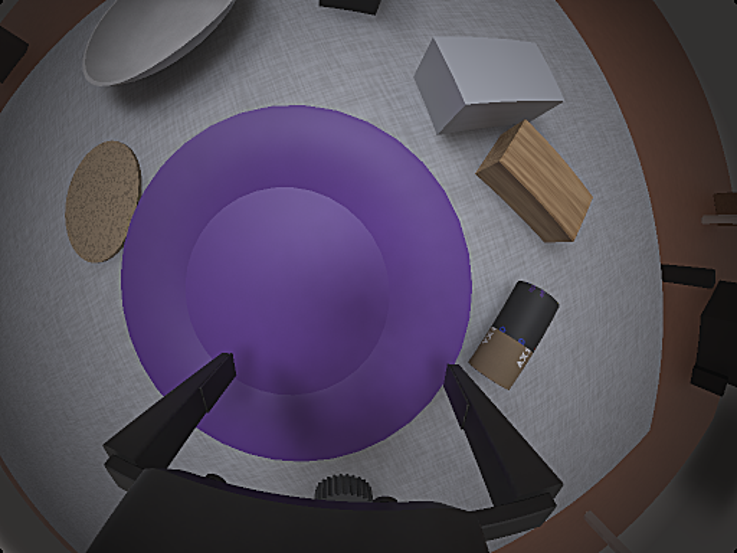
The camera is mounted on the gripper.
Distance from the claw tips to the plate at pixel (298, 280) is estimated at six centimetres.
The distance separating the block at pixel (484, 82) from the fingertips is sixteen centimetres.
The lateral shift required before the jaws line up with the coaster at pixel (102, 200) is seventeen centimetres to the left.
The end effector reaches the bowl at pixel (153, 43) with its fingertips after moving fifteen centimetres to the left, twenty-two centimetres up and five centimetres forward.
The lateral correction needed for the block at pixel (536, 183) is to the right.
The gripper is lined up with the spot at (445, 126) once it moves six centimetres to the right and twelve centimetres up.
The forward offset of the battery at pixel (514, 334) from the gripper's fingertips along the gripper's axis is two centimetres.
